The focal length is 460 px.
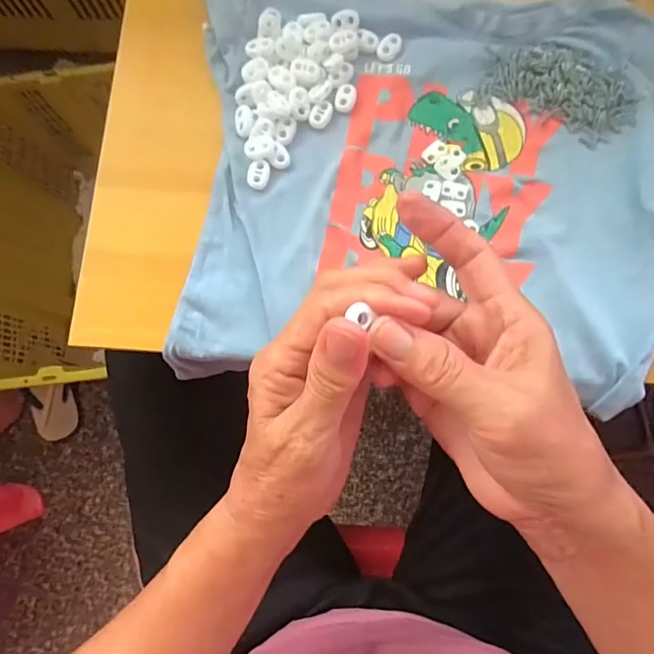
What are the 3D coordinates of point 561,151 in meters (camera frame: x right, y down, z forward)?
(0.172, -0.129, 0.338)

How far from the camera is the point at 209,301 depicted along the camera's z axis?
32.2cm

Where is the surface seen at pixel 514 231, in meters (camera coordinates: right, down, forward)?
(0.133, -0.068, 0.327)

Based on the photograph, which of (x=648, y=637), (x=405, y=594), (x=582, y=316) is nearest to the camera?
(x=648, y=637)

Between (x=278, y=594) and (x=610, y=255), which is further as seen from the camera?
(x=278, y=594)

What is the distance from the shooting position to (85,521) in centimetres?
80.8

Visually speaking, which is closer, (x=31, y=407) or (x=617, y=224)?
(x=617, y=224)

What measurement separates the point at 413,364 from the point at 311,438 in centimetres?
5.3

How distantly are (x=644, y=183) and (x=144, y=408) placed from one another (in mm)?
432

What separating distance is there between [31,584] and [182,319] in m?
0.772

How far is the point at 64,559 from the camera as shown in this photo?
796mm

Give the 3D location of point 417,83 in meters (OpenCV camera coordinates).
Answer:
(0.069, -0.185, 0.350)

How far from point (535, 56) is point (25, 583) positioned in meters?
1.058

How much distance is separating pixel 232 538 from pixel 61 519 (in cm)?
79.0

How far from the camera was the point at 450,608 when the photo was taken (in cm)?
37.3

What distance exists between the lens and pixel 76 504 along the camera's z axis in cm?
82.2

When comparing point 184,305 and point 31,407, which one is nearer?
point 184,305

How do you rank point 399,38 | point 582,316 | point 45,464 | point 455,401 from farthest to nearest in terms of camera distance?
1. point 45,464
2. point 399,38
3. point 582,316
4. point 455,401

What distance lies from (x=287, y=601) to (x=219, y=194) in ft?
1.189

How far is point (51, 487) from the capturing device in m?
0.832

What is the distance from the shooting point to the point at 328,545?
466mm

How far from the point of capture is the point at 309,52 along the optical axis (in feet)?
1.139

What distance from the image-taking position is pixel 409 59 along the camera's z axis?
0.352 metres
